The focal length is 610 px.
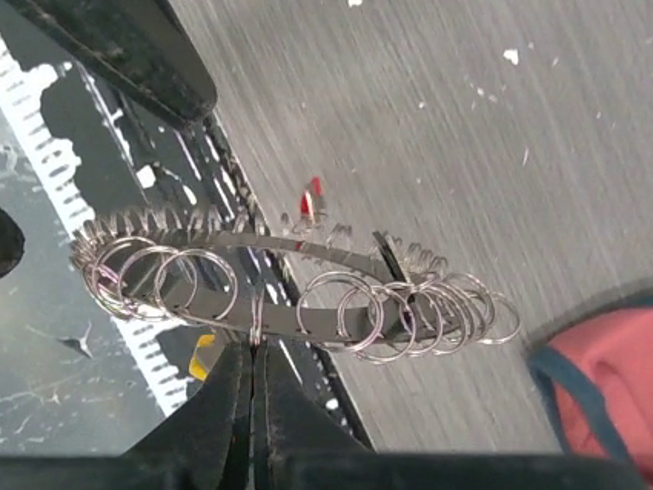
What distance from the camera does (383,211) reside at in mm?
424

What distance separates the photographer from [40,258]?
1.413 ft

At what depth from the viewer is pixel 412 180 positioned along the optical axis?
1.379 ft

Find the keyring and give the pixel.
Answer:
(286,280)

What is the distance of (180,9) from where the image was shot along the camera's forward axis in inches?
15.90

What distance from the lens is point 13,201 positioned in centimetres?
42.5

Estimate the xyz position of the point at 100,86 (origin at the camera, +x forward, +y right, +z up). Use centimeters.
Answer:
(41.0, -15.7, 11.0)

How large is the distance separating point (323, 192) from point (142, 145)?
13.1cm

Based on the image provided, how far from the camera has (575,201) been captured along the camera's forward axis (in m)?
0.421

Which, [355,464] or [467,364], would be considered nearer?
[355,464]

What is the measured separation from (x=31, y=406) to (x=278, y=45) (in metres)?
0.333

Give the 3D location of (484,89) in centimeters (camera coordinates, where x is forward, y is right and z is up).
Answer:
(41.0, 10.1, 10.0)

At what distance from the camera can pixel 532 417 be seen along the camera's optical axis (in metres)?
0.448

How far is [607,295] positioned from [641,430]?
0.099m

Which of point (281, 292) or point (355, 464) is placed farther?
point (281, 292)

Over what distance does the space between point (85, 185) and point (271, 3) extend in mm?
179

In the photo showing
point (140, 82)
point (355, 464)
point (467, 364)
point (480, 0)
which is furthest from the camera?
point (467, 364)

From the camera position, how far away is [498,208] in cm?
42.2
